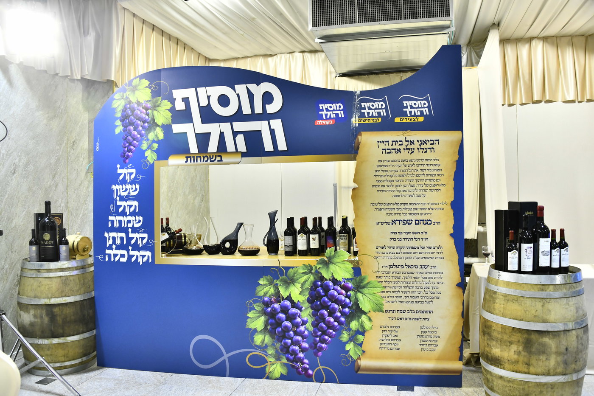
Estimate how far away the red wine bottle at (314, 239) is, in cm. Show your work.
Edges: (314, 217), (314, 256)
True span ≈ 30.9 cm
Apparent span = 256 - 217 = 39 px
Focal length ≈ 460 px
Depth = focal length × true span / apparent span = 460 × 30.9 / 39 = 364.5 cm
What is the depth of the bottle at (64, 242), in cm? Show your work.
Edges: (62, 228), (64, 261)
True span ≈ 27.3 cm
Apparent span = √((64 - 62)² + (261 - 228)²) = 33 px
Depth = focal length × true span / apparent span = 460 × 27.3 / 33 = 380.5 cm
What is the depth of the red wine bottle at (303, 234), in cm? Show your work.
Edges: (303, 217), (302, 255)
True span ≈ 31.1 cm
Apparent span = √((303 - 302)² + (255 - 217)²) = 38 px
Depth = focal length × true span / apparent span = 460 × 31.1 / 38 = 376.5 cm
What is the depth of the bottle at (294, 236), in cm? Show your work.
Edges: (292, 216), (296, 254)
True span ≈ 30.9 cm
Apparent span = √((296 - 292)² + (254 - 216)²) = 38 px
Depth = focal length × true span / apparent span = 460 × 30.9 / 38 = 374.1 cm
